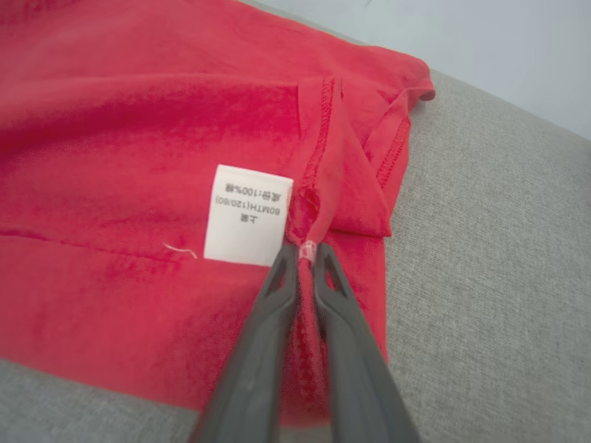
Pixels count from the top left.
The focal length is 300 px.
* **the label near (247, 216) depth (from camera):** 10.6 cm
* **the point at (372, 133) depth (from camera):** 15.8 cm
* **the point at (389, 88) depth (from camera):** 19.1 cm
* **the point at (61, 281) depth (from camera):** 10.1 cm
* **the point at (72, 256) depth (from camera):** 10.6 cm
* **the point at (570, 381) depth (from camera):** 10.8 cm
